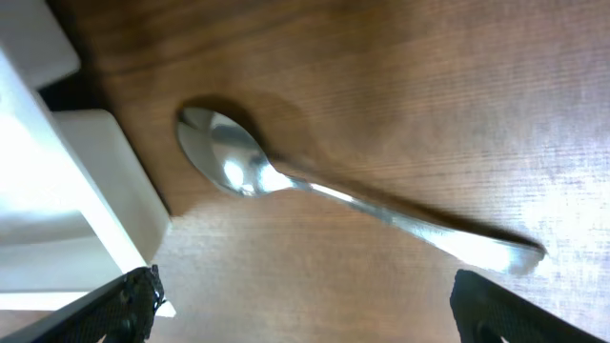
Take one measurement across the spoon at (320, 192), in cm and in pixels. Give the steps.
True size ≈ 18.0 cm
Endpoints: (177, 133), (516, 274)
Apparent size = √((516 - 177)² + (274 - 133)²) = 367 px
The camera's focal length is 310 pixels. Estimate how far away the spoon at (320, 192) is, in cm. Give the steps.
Depth = focal length · true size / apparent size = 310 · 18.0 / 367 = 15.2 cm
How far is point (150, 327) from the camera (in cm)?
9.1
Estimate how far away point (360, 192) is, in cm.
15.1
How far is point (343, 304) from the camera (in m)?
0.19
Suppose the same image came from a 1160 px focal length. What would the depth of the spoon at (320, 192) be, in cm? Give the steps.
Depth = focal length · true size / apparent size = 1160 · 18.0 / 367 = 56.9 cm
